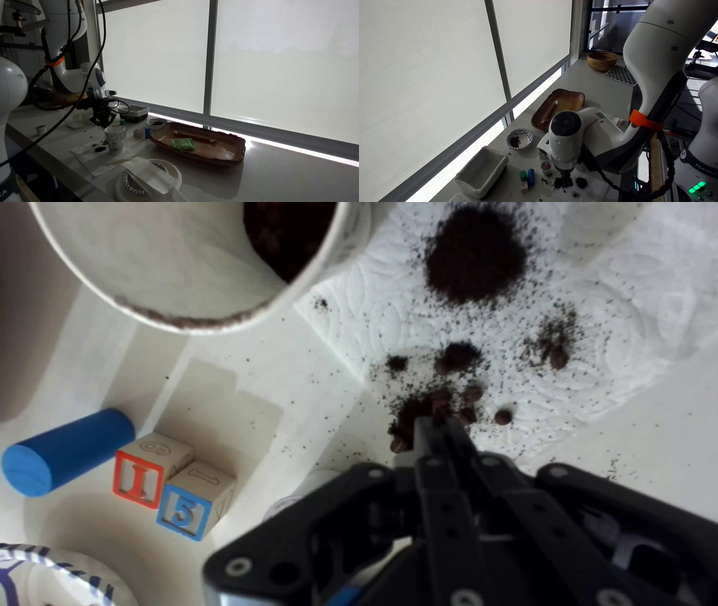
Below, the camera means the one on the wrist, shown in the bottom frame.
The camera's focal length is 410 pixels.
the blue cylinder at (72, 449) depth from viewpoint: 22 centimeters
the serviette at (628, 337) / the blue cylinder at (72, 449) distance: 29 centimeters
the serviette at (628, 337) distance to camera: 19 centimeters
